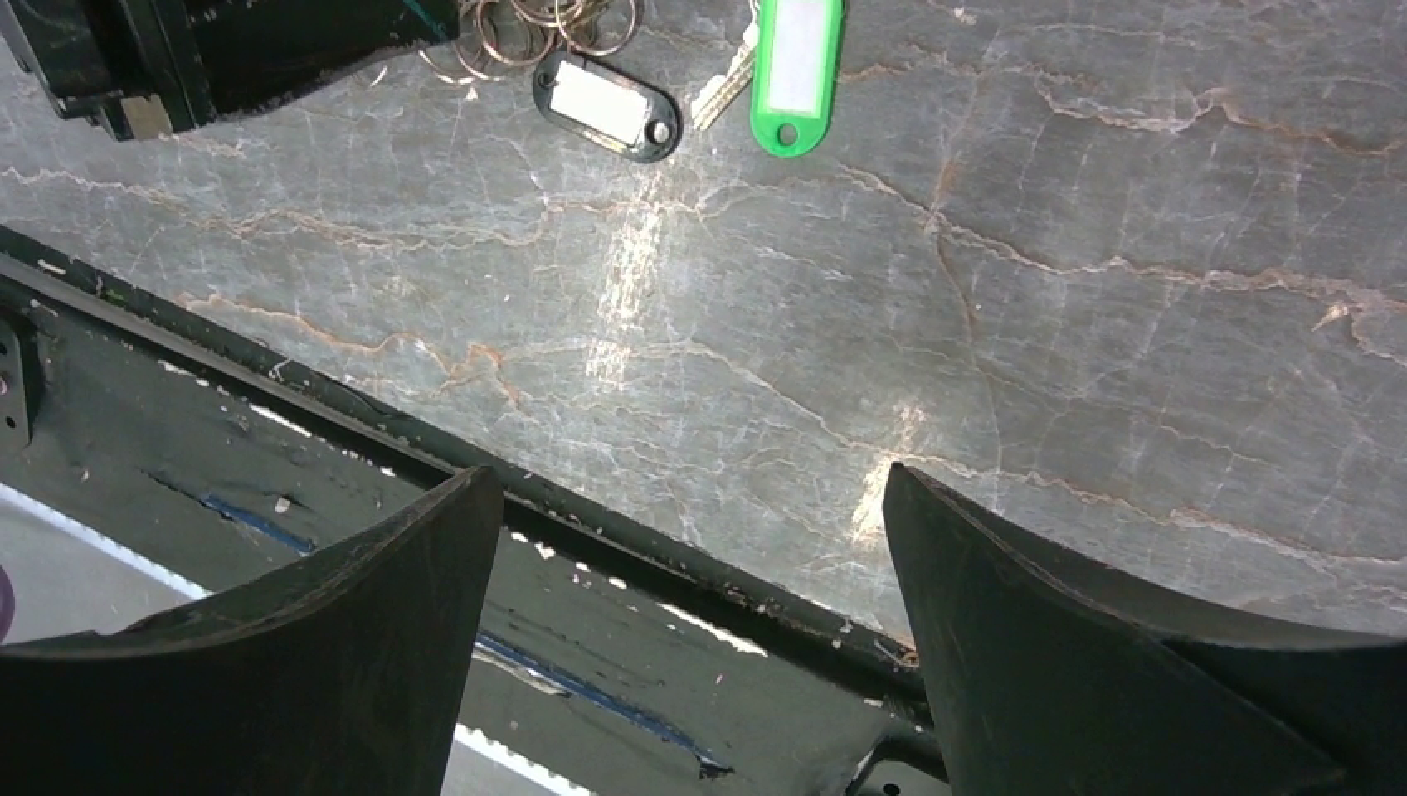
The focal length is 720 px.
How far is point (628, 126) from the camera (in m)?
0.217
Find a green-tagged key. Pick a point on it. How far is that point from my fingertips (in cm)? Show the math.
Where the fingertips would meet: pixel (690, 484), depth ~ 14.9 cm
Green-tagged key: pixel (798, 37), depth ~ 19.4 cm
Ahead = object depth - fingertip depth = 19.4 - 14.9 = 4.5 cm
Right of the fingertips ~ 2.9 cm
Down from the fingertips ~ -11.6 cm
Straight-line distance = sqrt(ahead**2 + right**2 + down**2) = sqrt(4.5**2 + 2.9**2 + (-11.6)**2) = 12.8 cm
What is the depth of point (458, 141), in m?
0.237
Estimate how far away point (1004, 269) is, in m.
0.202
